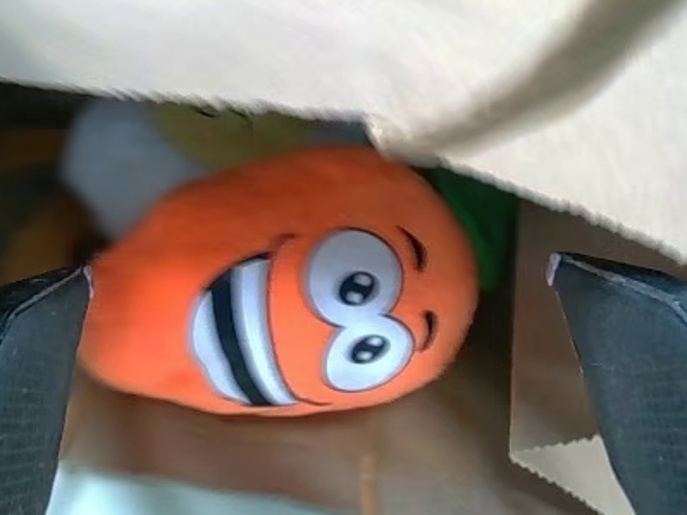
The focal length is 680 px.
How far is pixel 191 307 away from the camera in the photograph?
125mm

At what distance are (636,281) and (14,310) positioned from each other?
0.074 meters

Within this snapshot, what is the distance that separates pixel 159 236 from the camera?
5.05 inches

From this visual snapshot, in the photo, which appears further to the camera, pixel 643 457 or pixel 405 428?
pixel 405 428

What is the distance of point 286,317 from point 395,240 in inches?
1.02

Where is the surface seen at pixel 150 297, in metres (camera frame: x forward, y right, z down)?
(0.126, -0.036, 0.008)

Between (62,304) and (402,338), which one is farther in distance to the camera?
(402,338)

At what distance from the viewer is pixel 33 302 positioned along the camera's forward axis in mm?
78

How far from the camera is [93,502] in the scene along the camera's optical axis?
0.494 feet

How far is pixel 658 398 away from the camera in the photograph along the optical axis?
8.2 cm

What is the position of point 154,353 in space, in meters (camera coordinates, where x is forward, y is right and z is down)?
(0.129, -0.037, 0.019)

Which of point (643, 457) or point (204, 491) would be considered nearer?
point (643, 457)

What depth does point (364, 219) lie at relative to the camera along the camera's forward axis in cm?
13.2

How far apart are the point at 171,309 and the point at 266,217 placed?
25 mm

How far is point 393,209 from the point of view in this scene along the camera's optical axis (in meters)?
0.135

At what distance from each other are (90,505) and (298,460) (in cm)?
4.8

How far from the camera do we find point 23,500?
0.238 feet

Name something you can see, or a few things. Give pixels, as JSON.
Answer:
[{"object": "white egg toy", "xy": [121, 169]}]
